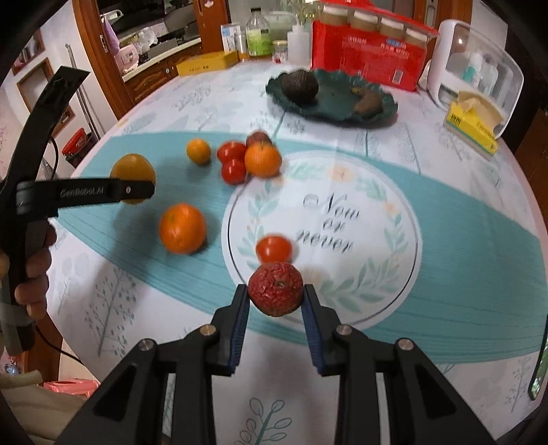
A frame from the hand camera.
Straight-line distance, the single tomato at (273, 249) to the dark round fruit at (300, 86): 260 mm.
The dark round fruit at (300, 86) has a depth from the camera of 259 mm.
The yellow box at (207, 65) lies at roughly 443 mm from the camera.
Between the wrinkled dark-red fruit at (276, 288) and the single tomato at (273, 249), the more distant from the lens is the single tomato.
